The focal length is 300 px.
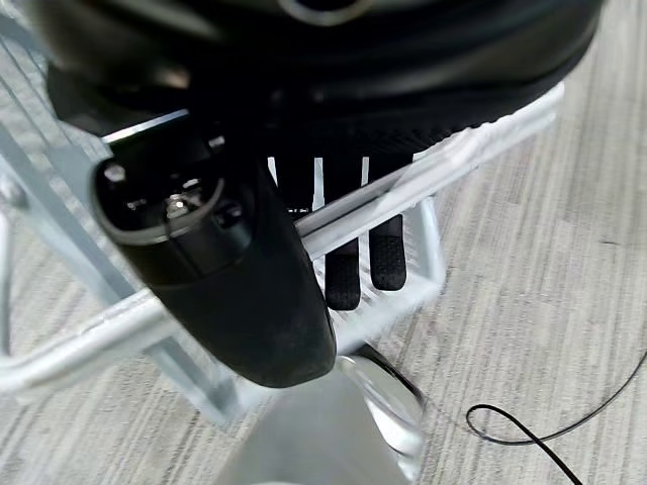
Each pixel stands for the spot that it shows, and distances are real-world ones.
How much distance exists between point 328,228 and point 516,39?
2.61 inches

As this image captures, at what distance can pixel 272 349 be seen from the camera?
0.265 feet

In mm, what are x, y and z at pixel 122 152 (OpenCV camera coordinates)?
(-36, -18, 55)

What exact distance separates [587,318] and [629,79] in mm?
734

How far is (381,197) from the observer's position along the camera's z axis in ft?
0.348

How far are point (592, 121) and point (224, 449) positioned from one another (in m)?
1.171

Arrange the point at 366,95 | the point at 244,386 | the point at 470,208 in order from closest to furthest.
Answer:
1. the point at 366,95
2. the point at 244,386
3. the point at 470,208

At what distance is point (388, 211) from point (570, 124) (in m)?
0.991

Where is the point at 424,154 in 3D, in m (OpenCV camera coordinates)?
(0.038, -0.036, 0.112)

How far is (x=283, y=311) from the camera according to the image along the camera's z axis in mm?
75

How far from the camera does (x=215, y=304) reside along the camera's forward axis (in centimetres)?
6.6

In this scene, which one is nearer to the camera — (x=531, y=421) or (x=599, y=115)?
(x=531, y=421)

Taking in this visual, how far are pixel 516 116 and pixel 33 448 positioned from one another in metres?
0.897

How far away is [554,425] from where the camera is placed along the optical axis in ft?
1.903

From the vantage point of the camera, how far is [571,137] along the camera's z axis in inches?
30.88

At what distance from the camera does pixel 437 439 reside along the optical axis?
0.576 m

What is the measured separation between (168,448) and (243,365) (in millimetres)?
655

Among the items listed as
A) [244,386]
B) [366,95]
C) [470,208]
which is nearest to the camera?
[366,95]

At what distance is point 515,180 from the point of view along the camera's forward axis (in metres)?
0.750

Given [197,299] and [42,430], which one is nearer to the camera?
[197,299]

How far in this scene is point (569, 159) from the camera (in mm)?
764

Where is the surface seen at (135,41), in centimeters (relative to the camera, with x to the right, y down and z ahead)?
(-2.6, -2.9, 4.2)
